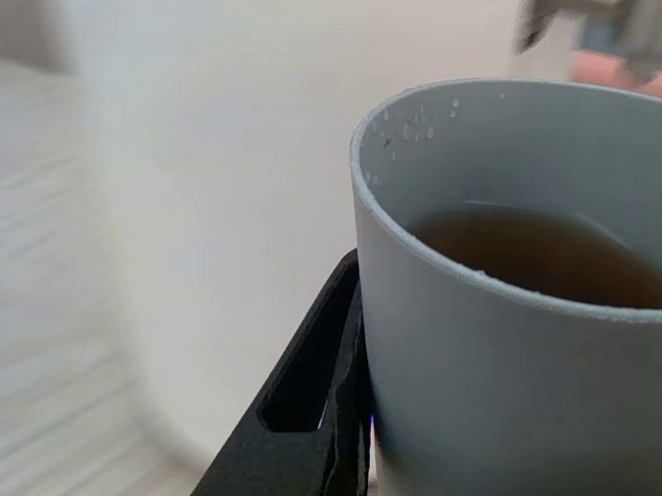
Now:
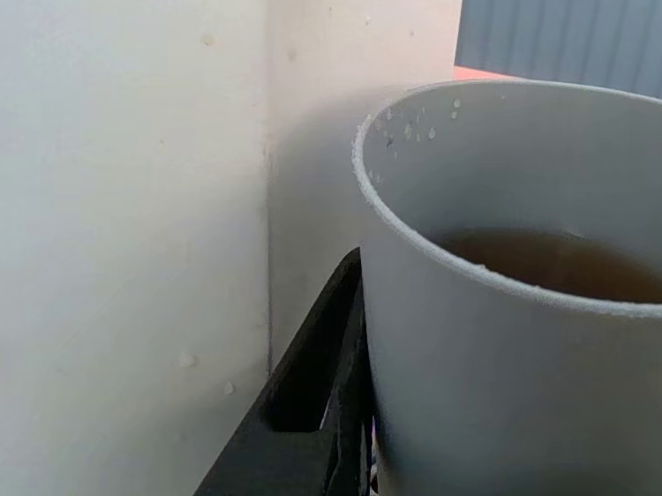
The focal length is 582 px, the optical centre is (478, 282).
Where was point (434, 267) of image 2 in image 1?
on the gripper
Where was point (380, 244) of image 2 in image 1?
on the gripper
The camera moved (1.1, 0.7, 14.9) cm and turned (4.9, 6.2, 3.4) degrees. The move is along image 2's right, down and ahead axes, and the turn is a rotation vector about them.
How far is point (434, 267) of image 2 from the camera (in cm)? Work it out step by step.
In image 1: it moves with the camera, so can't triangulate
Depth ≈ 6.7 cm
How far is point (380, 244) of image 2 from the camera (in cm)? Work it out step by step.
In image 1: it moves with the camera, so can't triangulate
Depth ≈ 7.3 cm
